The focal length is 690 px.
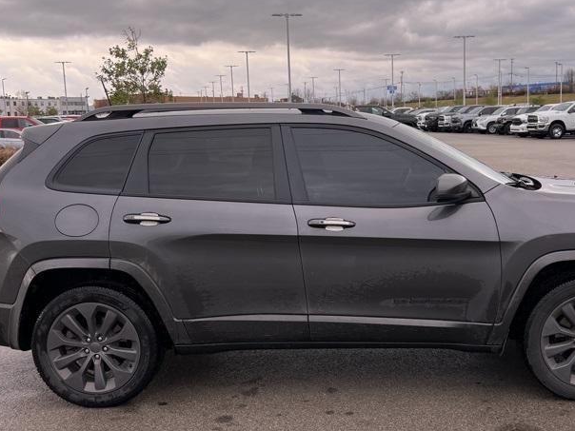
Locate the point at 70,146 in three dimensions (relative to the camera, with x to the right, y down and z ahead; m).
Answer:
(-1.31, -0.41, 4.32)

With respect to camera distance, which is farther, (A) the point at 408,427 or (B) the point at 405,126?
(B) the point at 405,126

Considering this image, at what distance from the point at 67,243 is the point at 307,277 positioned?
55.1 inches

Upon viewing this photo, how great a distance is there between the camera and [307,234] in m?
3.93

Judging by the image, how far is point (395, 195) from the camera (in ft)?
13.0

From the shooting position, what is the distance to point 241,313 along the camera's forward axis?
4.06 metres

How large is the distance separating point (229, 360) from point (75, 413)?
3.94 feet

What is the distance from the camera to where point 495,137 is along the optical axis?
38.0 metres

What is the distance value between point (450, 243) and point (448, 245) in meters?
0.02

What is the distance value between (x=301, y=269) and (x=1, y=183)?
1.89 meters

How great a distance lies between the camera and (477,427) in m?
3.77

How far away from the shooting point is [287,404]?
422cm

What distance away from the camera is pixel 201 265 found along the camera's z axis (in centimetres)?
402

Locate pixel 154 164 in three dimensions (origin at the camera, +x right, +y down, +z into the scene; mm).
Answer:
(-791, -307, 4225)

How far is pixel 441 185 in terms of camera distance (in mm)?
3766

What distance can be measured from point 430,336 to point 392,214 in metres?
0.74

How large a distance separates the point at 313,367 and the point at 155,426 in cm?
124

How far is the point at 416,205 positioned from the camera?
393 centimetres

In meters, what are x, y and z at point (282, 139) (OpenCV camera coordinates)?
(-0.03, -0.46, 4.17)
